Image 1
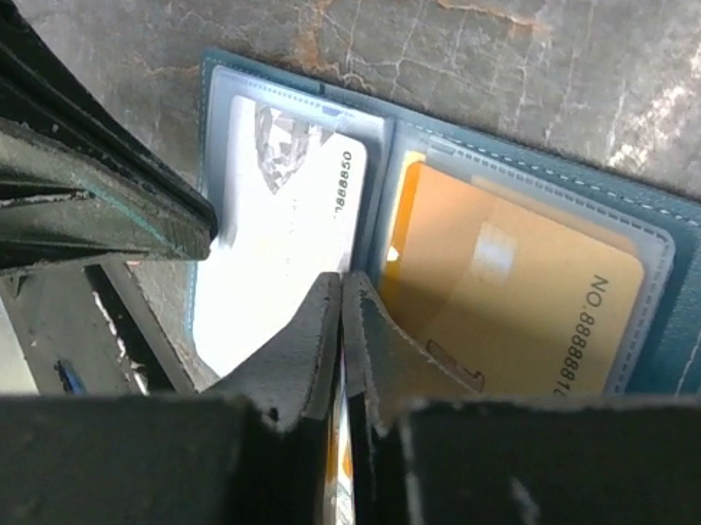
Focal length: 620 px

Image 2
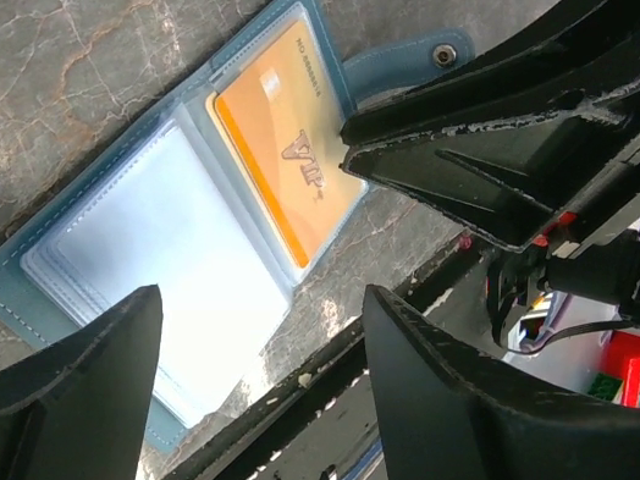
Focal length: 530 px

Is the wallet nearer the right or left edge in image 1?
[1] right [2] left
[1]
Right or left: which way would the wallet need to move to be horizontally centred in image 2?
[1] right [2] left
[1]
